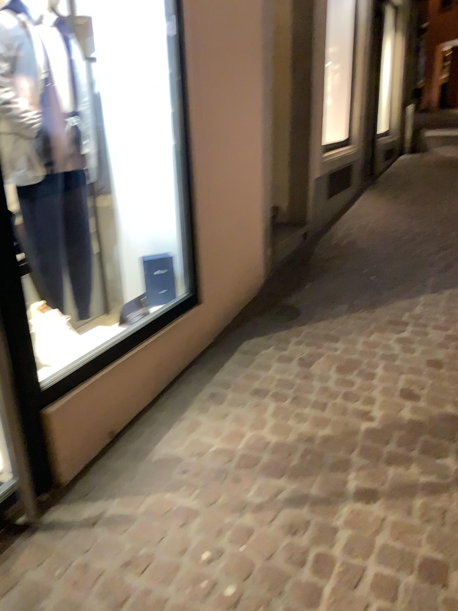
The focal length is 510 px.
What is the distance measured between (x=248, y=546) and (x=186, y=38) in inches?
85.1

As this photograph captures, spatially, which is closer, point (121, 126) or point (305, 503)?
point (305, 503)

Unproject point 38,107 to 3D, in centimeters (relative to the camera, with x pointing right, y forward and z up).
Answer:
(-82, 218, 82)

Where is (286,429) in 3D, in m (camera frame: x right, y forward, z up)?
(0.24, 2.09, -0.54)

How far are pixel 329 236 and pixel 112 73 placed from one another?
270cm

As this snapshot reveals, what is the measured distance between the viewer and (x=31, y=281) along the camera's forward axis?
175 centimetres

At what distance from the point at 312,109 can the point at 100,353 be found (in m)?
3.26

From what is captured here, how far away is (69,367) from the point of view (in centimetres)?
188

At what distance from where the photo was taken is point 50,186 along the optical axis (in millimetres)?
2361

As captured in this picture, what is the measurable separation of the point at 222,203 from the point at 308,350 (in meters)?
0.96

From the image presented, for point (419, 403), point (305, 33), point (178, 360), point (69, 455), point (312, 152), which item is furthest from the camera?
point (312, 152)

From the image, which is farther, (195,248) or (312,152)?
(312,152)

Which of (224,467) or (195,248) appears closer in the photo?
(224,467)

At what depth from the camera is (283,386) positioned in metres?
2.41

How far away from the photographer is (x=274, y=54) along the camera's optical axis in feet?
14.0

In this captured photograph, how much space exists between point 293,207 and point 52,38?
2.74 metres

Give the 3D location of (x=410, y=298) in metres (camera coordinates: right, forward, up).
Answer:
(1.19, 3.30, 0.00)

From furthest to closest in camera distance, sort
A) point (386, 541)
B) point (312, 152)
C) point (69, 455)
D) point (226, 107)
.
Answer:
1. point (312, 152)
2. point (226, 107)
3. point (69, 455)
4. point (386, 541)

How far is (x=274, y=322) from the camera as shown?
311 cm

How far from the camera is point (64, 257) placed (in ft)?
8.38

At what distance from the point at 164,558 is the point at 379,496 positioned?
744 millimetres

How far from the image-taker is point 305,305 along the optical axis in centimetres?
330

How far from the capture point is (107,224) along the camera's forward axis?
3.65 metres
